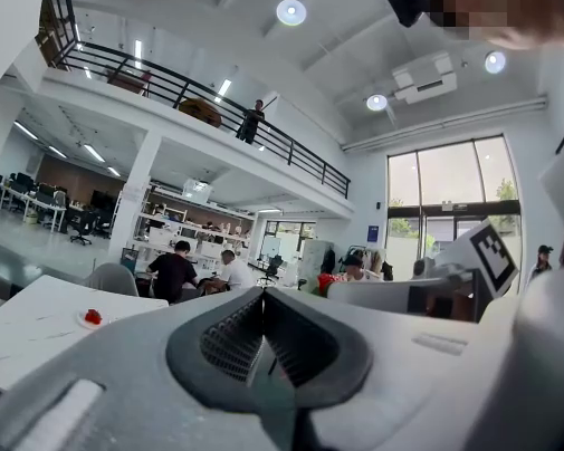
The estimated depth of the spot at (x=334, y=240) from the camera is 540.5 cm.
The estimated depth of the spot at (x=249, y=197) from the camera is 562.5 cm.
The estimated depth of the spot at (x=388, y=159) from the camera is 484.3 cm.
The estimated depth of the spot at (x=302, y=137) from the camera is 425.0 cm.
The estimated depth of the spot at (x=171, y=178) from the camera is 494.6 cm.
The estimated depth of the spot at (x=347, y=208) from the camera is 497.9 cm.
